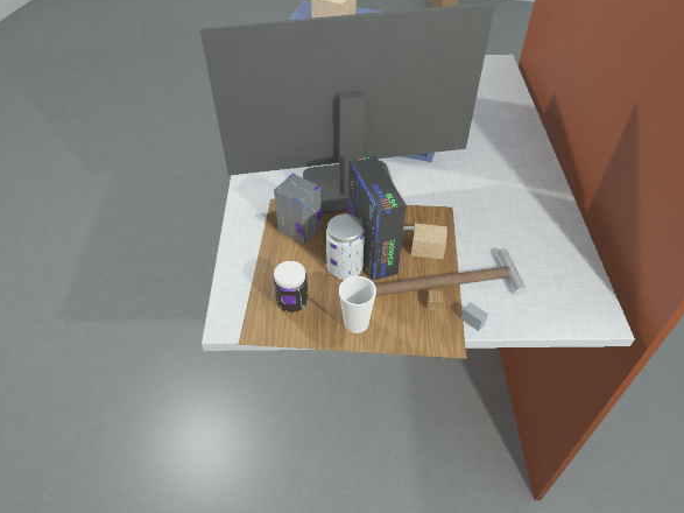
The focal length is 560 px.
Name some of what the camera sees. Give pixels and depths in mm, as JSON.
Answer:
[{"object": "jar", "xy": [345, 246], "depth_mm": 1139}, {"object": "box", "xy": [429, 240], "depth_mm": 1231}]

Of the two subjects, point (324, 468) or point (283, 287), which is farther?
point (324, 468)

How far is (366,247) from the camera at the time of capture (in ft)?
3.946

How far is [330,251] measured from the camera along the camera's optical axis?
117.1cm

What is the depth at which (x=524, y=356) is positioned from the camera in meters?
1.876

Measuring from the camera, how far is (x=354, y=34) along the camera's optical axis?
3.661 ft

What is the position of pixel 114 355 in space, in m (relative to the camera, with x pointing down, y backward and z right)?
(0.377, -2.152, -0.871)

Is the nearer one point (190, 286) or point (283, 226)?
point (283, 226)

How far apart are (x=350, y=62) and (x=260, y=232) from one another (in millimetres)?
433

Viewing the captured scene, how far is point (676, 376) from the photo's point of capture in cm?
210.1

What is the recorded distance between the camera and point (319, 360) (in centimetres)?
213.8

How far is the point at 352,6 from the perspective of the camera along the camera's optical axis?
1446 millimetres

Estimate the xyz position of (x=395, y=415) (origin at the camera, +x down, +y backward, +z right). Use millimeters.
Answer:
(558, -1994, 187)

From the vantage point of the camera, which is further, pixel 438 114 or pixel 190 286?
pixel 190 286

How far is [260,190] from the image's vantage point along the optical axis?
141.6cm

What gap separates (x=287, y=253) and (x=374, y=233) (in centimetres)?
24.8

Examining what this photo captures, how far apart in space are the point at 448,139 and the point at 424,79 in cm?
18.5

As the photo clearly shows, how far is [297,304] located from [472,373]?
116.5cm
